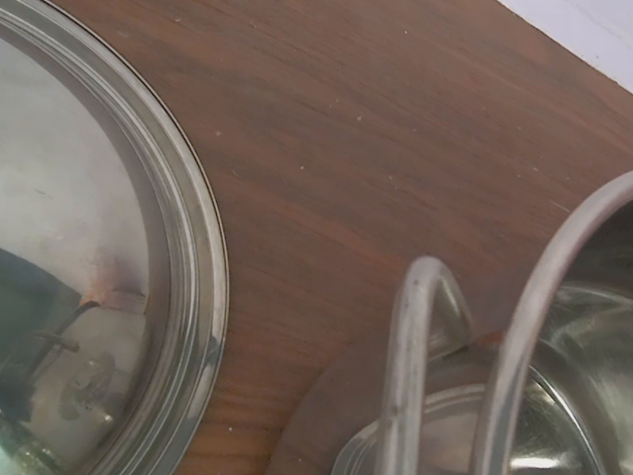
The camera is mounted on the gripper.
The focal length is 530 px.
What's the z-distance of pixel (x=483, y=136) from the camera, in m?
0.399

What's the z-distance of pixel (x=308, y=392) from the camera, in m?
0.267

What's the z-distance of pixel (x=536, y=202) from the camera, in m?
0.399

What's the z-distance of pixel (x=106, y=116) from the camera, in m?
0.258

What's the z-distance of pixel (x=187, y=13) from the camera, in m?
0.320

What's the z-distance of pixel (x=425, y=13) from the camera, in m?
0.418

